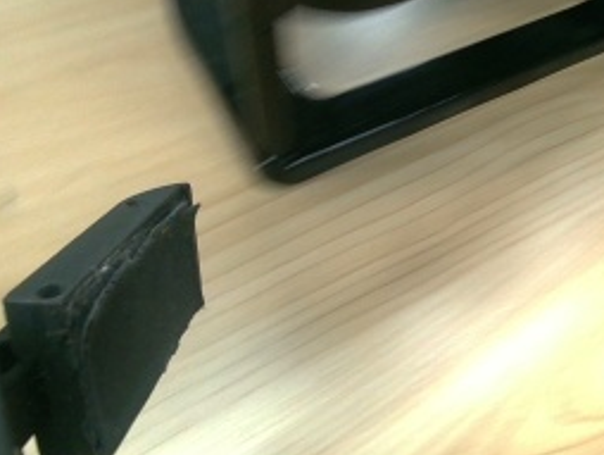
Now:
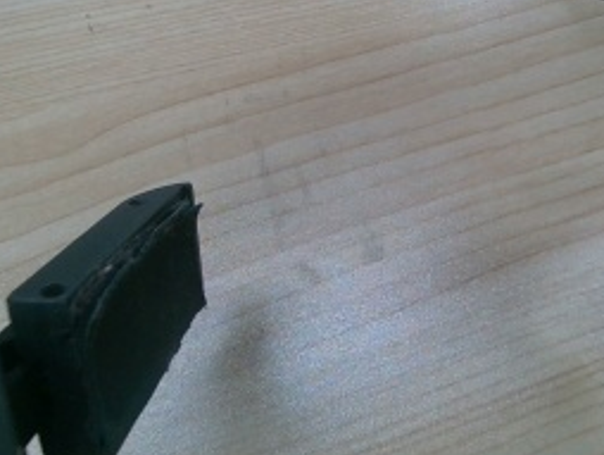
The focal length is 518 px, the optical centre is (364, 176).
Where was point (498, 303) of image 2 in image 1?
out of view
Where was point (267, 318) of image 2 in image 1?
out of view
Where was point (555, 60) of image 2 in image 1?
[225, 252]
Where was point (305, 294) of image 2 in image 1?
out of view
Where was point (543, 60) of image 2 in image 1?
[215, 254]
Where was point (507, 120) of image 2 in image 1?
hidden
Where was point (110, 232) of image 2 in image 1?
on the gripper
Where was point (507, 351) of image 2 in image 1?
out of view
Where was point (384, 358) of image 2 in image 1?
out of view
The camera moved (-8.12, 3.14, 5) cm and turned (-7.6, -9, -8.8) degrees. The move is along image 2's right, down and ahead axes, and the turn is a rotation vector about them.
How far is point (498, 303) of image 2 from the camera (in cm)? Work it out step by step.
Same point in image 1: out of view, so can't triangulate
Depth: about 12.0 cm
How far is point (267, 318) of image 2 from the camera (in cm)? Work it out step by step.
Same point in image 1: out of view, so can't triangulate
Depth: about 11.9 cm
